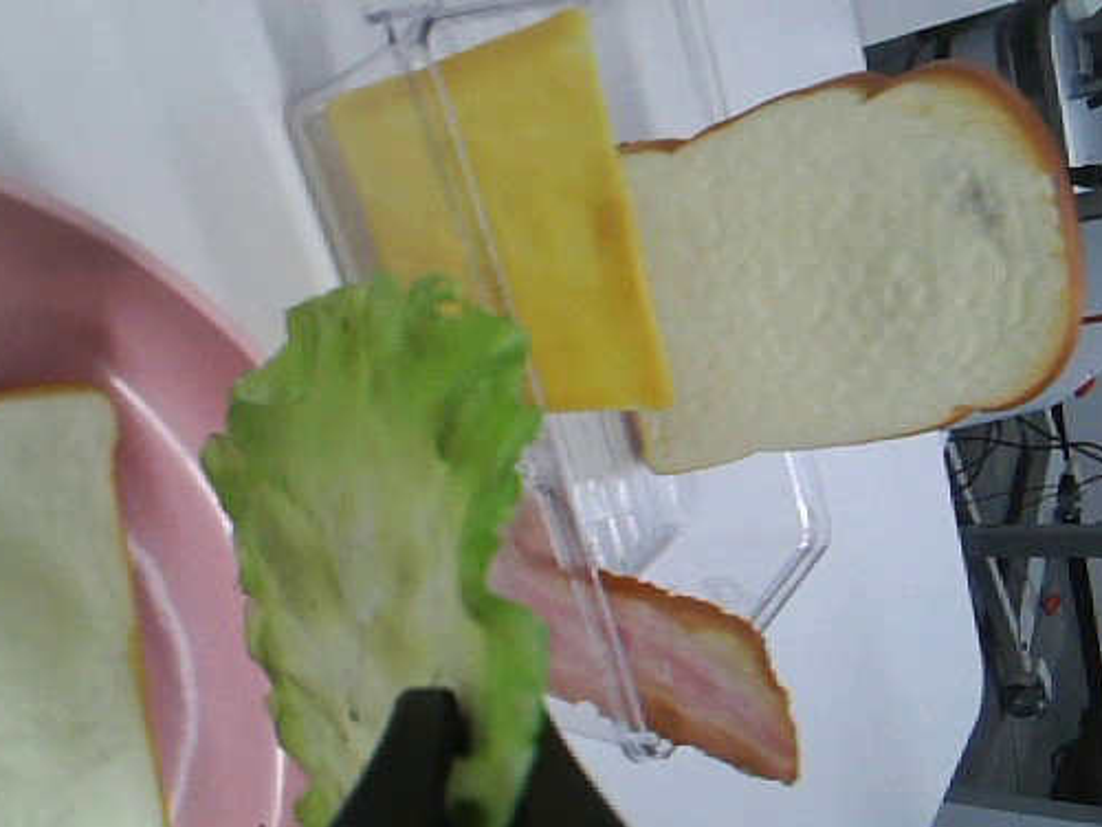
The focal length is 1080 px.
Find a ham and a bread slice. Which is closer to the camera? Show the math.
Ham: at (713, 693), depth ≈ 24.5 cm
Bread slice: at (865, 247), depth ≈ 30.0 cm
Compare the depths: 24.5 < 30.0
Closer: ham
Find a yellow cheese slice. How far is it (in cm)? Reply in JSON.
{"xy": [529, 97], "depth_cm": 21.8}
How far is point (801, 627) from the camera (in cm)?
47.2
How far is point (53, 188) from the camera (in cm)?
21.7
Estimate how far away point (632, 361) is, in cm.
22.8
